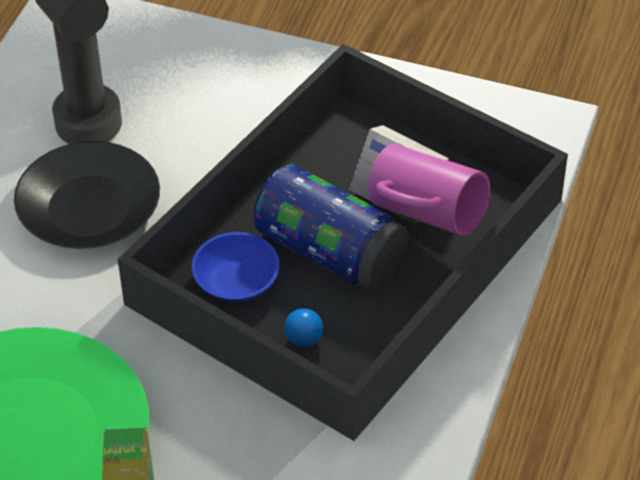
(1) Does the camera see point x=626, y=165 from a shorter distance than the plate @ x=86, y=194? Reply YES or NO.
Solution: NO
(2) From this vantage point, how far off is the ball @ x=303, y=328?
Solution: About 1.85 metres
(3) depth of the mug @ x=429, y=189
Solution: About 1.87 metres
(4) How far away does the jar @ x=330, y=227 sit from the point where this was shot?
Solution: About 1.89 metres
